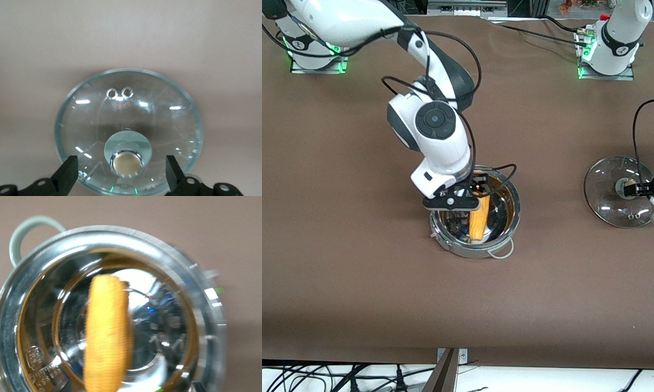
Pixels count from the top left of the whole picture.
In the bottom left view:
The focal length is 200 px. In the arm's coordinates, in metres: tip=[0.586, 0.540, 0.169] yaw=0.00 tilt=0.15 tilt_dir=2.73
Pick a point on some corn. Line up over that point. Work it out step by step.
Corn: at (107, 342)
Spot straight below the gripper: (150, 349)
Error right in the picture ≈ -0.037 m
Error up in the picture ≈ 0.025 m
Picture right, in the arm's axes = (cos(yaw), sin(yaw)) = (cos(0.00), sin(0.00)) = (1.000, 0.000)
Picture up, in the arm's axes = (-sin(yaw), cos(yaw)) = (0.000, 1.000)
Move = error right × picture right + error up × picture up = -0.037 × (1.000, 0.000) + 0.025 × (0.000, 1.000) = (-0.037, 0.025) m
Goal = tip + move = (0.586, 0.540) + (-0.037, 0.025) = (0.549, 0.565) m
Distance to move = √((-0.037)² + 0.025²) = 0.045 m
Lined up already (within 0.02 m)? 0.045 ≥ 0.02, so no
